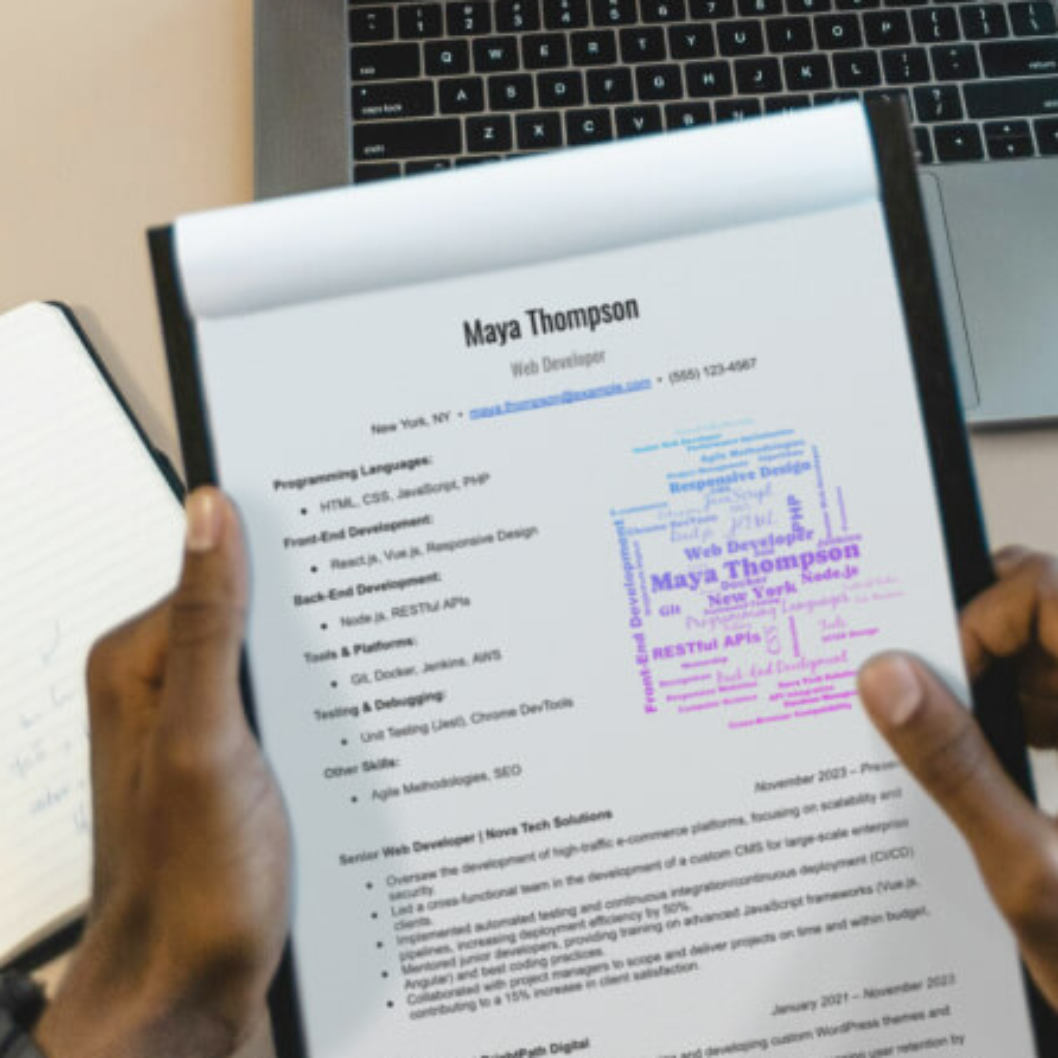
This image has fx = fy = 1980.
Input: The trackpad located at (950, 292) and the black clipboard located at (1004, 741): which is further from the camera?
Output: The trackpad
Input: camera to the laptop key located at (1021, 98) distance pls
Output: Roughly 733 mm
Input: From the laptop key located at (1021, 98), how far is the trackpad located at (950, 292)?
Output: Roughly 88 mm
